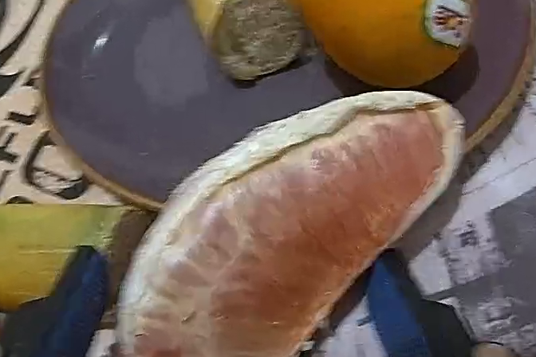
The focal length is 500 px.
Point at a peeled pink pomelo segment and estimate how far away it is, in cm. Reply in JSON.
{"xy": [254, 248], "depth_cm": 10.2}
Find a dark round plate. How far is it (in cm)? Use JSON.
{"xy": [139, 100], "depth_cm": 18.0}
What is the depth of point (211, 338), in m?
0.10
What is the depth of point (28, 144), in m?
0.20
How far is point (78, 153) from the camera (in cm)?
15.3
